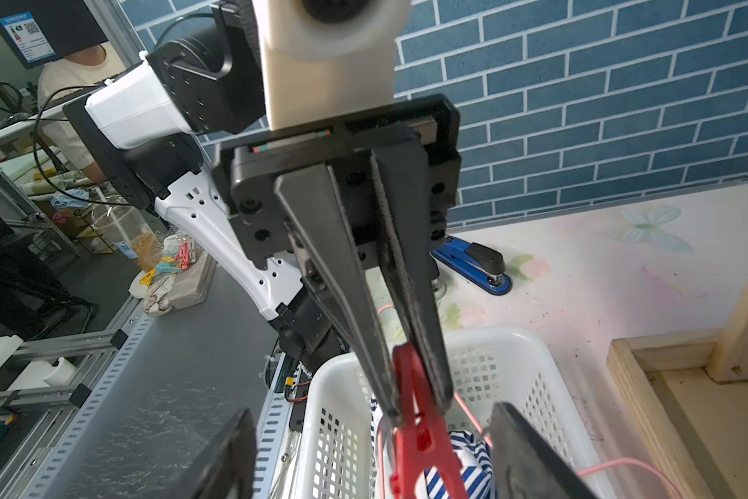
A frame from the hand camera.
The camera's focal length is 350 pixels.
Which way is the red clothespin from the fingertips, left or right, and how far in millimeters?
Just about 19 mm to the right.
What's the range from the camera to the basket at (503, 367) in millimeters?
I'd estimate 405 mm.
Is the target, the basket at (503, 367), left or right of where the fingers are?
The answer is right.
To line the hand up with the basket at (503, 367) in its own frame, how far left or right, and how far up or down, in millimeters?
The gripper should go 158 mm to the right and 235 mm down.
